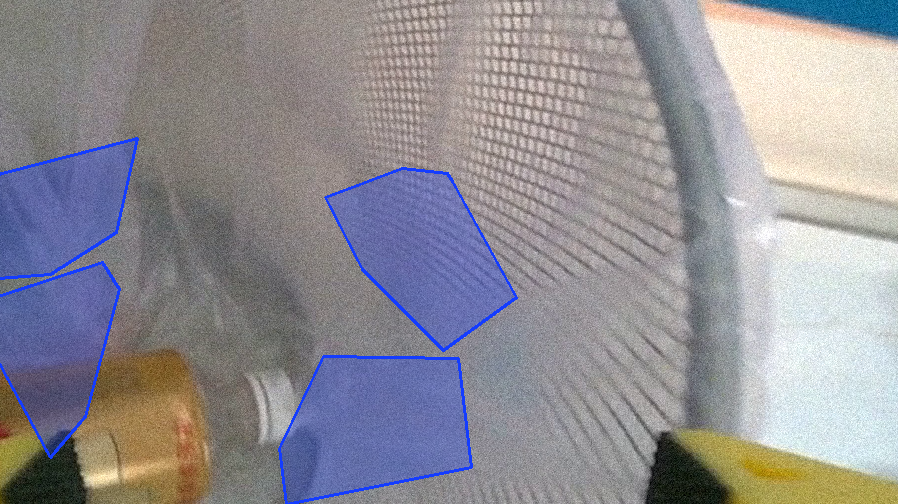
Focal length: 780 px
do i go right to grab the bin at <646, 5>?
yep

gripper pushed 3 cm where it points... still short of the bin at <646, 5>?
yep

